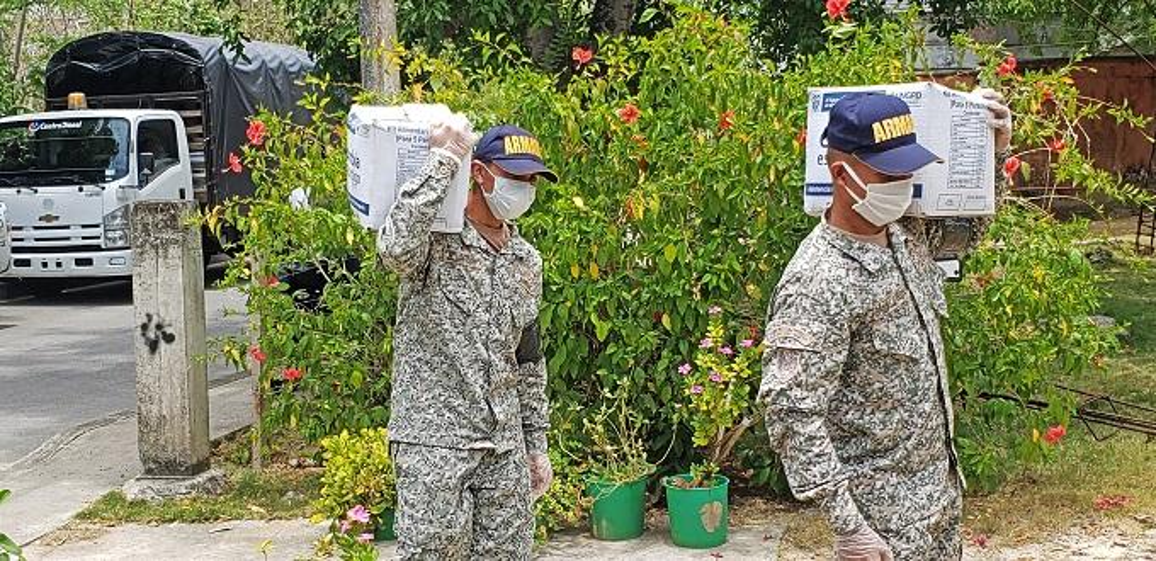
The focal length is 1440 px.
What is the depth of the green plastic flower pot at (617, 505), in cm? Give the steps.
Edges: (617, 482), (617, 540)
Real size ≈ 23.7 cm
Apparent size = 540 − 482 = 58 px
Distance = focal length × real size ÷ apparent size = 1440 × 23.7 ÷ 58 = 588.4 cm
